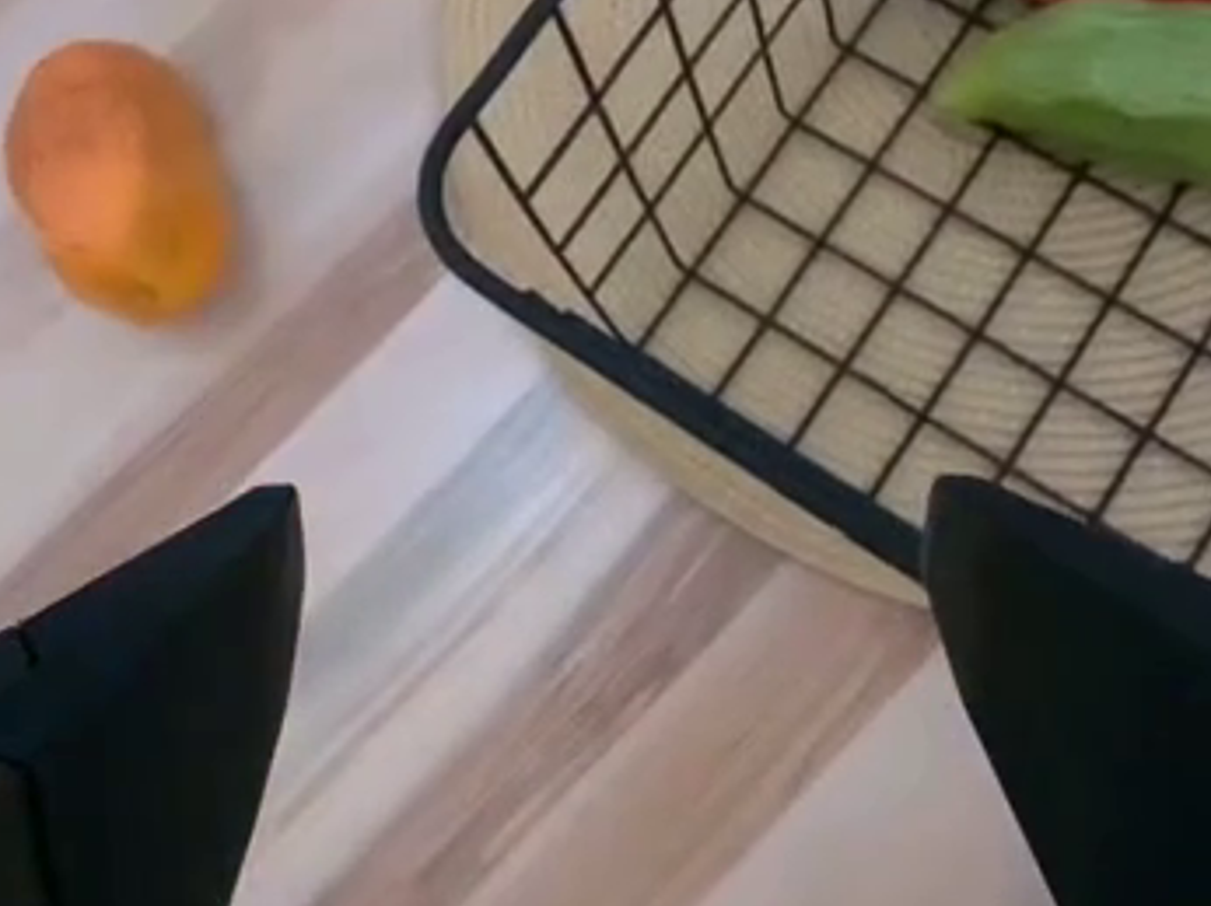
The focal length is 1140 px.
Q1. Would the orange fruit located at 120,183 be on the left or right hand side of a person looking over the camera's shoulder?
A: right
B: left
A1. B: left

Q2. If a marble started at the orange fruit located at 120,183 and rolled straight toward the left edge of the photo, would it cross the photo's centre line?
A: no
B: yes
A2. A: no

